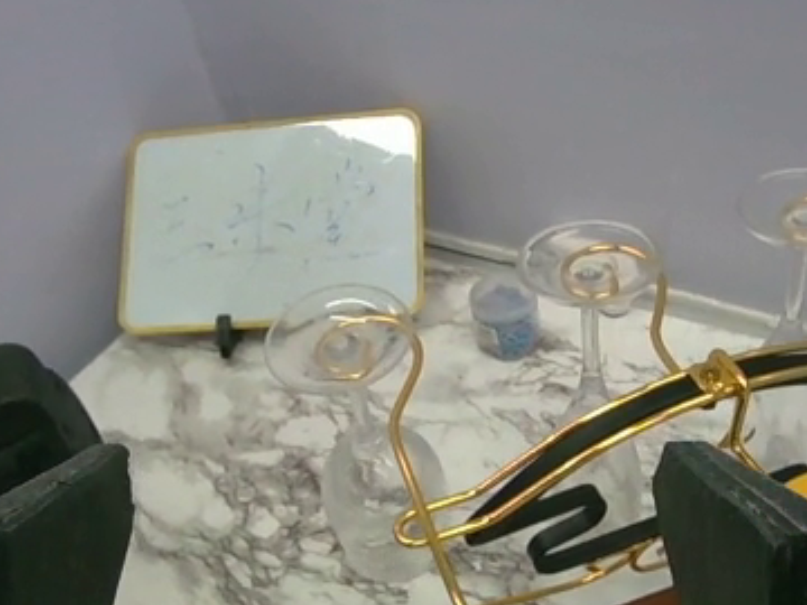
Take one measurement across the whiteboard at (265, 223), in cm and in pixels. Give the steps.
Physical size ~ 29.8 cm
Edges: (123, 237), (420, 209)
Apparent size = sqrt((420 - 123)**2 + (237 - 209)**2) = 298 px
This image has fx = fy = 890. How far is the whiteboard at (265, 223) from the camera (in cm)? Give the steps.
Distance = focal length * physical size / apparent size = 890 * 29.8 / 298 = 89.0 cm
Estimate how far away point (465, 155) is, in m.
0.861
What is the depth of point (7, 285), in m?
0.815
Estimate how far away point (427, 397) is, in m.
0.764
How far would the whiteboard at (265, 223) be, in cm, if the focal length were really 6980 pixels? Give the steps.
Distance = focal length * physical size / apparent size = 6980 * 29.8 / 298 = 698.0 cm
